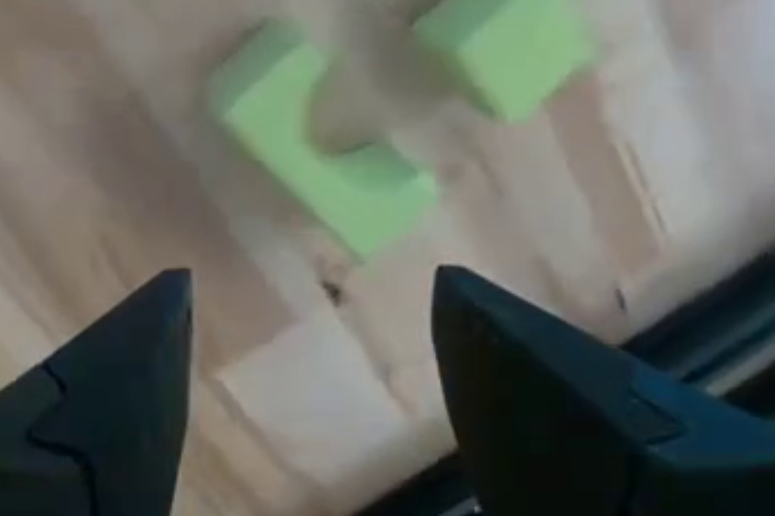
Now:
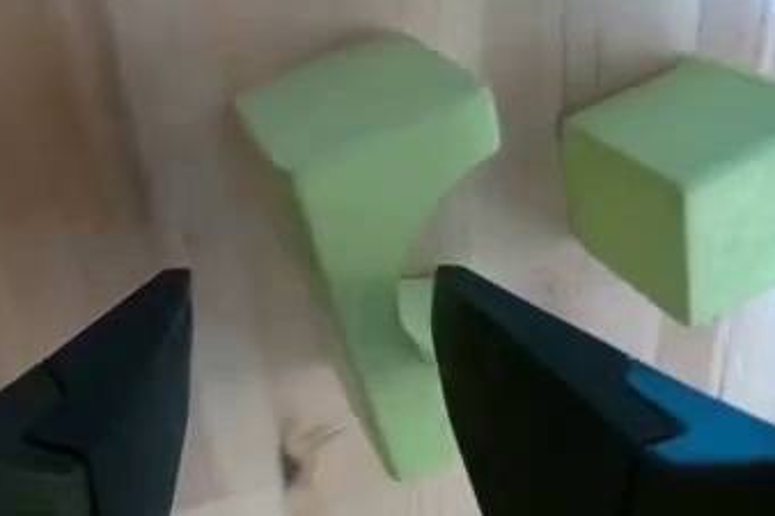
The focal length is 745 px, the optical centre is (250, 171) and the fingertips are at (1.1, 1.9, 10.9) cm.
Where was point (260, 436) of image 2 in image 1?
[304, 276]
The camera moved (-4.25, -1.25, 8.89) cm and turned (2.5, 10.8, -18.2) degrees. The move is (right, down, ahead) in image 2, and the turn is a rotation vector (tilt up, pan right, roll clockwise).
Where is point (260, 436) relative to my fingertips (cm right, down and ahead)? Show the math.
In image 1: (304, 276)
Lens distortion: small
With the camera's turn undone = (304, 276) rotated by (-2.5, -10.8, 18.2) degrees = (124, 299)
Shift in y = 299 - 436 = -137 px
Pixels from centre = 299 - 171 = 128 px
Depth = (focal length * move down - pixels from centre * move ahead) / shift = (745 * (-1.25) - 128 * 8.89) / (-137) = (-931.25 - 1137.92) / (-137) = -2069.17 / (-137) = 15.1 cm
Right of the camera = (x - centre x) * depth / focal length = (260 - 250) * 15.1 / 745 = 0.2 cm
Down from the camera = (y - centre y) * depth / focal length = (436 - 171) * 15.1 / 745 = 5.4 cm
From the fingertips = (right, down, depth) - fingertips = (0.2, 5.4, 15.1) - (1.1, 1.9, 10.9) = (-0.9, 3.5, 4.2) cm
Between the fingers? no
